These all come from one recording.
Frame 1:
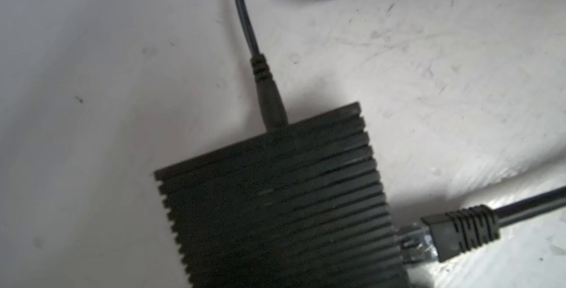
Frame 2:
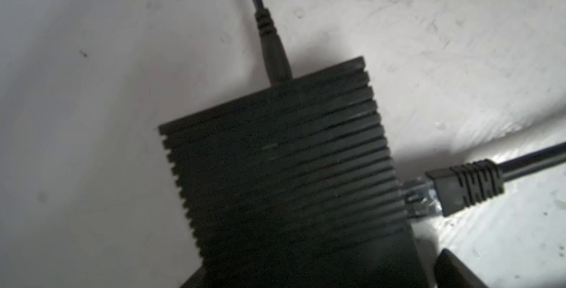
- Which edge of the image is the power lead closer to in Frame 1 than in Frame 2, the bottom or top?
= bottom
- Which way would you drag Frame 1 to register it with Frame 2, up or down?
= up
